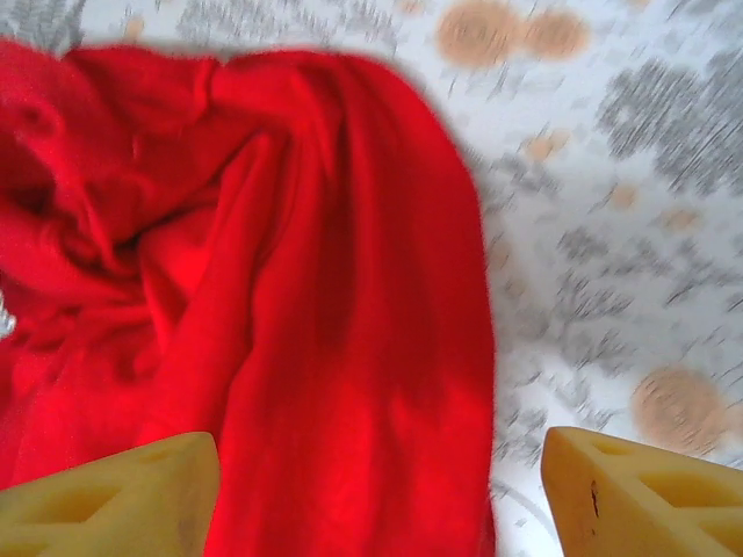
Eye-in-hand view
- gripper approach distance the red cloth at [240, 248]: 9.4 centimetres.
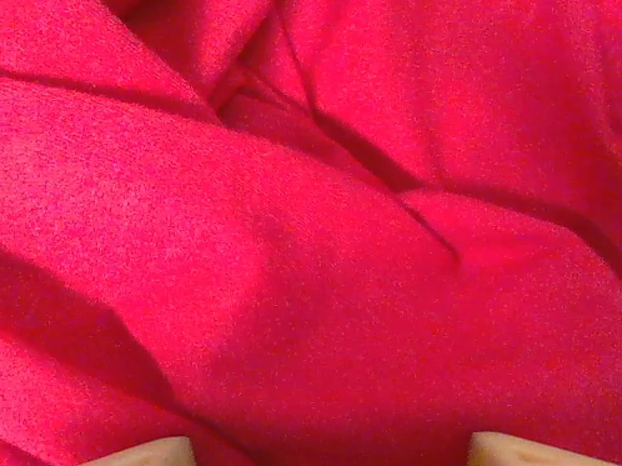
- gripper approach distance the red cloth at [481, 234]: 4.1 centimetres.
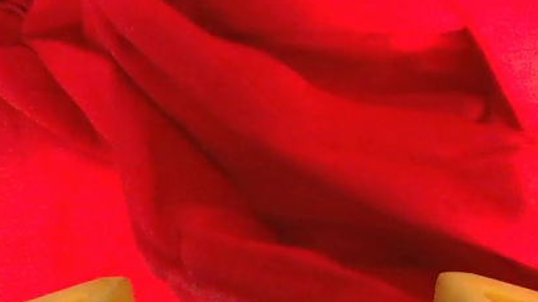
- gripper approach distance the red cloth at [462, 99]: 7.5 centimetres.
